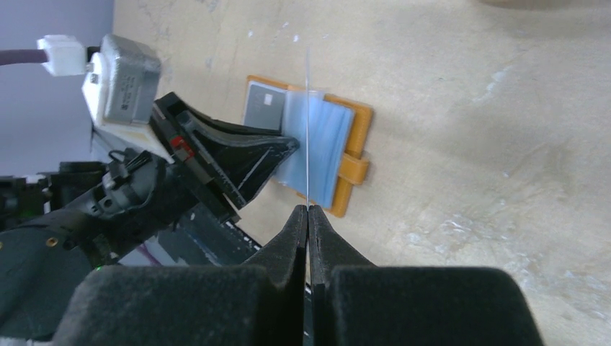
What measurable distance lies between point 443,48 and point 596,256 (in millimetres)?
163

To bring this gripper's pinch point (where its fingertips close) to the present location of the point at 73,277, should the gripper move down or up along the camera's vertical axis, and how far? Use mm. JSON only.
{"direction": "down", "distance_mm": 38}

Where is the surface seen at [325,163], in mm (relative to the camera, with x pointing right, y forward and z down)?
(12, 281, -14)

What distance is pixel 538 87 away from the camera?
0.627 ft

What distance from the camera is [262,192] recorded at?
0.36 m

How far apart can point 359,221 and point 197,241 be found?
0.889 ft

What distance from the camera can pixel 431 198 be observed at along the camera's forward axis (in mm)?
240

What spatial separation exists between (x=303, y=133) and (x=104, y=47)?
6.51 inches

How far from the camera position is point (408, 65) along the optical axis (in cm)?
24.1

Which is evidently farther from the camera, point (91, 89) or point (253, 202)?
point (253, 202)

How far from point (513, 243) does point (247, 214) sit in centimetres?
27.5

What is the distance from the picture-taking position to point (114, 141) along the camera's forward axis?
621mm

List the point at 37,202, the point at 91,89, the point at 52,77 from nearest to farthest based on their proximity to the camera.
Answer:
1. the point at 91,89
2. the point at 37,202
3. the point at 52,77

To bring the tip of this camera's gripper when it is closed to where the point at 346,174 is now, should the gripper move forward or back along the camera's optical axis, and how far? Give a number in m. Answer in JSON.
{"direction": "forward", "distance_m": 0.122}

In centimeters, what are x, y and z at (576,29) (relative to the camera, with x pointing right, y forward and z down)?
(15.2, 17.8, -8.6)

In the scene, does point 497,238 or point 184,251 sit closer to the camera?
point 497,238

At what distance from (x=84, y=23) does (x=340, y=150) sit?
25.26 inches

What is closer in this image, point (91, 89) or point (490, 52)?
point (91, 89)

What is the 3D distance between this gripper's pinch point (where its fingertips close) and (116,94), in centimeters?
12.5

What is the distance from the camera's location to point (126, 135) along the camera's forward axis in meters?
0.19

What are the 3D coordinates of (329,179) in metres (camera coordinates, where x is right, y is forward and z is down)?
(0.016, 0.281, 0.001)

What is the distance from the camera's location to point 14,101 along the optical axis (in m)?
0.58

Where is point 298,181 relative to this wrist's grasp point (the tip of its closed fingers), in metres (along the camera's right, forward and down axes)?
(-0.011, 0.156, -0.012)

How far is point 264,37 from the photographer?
0.34 meters

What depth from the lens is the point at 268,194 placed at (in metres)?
0.35

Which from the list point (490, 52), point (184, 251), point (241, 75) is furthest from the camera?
point (184, 251)

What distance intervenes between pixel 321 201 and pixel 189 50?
0.30m
